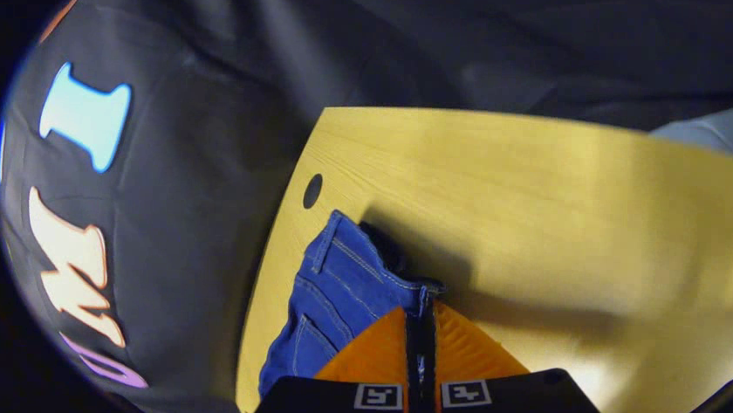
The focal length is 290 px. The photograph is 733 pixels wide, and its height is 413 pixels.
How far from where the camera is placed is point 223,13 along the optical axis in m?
0.386

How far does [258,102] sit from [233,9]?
0.843 ft

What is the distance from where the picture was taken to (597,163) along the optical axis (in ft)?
0.338

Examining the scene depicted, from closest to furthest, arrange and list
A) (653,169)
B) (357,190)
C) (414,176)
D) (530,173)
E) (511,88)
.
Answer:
(653,169) → (530,173) → (414,176) → (357,190) → (511,88)

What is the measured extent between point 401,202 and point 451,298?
3.91 inches

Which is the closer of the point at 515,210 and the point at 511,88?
the point at 515,210

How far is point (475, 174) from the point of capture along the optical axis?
0.171 metres

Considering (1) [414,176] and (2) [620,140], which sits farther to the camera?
(1) [414,176]

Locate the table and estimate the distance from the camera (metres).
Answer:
[558,213], 0.117 metres

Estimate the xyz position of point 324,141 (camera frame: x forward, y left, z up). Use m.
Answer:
(0.437, 0.070, 0.115)

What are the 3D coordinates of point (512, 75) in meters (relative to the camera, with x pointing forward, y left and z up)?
(0.585, -0.371, 0.390)

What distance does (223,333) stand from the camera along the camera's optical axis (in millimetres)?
576

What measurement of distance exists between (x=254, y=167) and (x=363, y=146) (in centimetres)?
31.3

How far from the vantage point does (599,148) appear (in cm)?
10.3

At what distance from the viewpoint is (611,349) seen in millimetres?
72

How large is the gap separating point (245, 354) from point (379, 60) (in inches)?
34.92

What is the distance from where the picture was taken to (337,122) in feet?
1.367

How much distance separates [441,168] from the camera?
199 millimetres
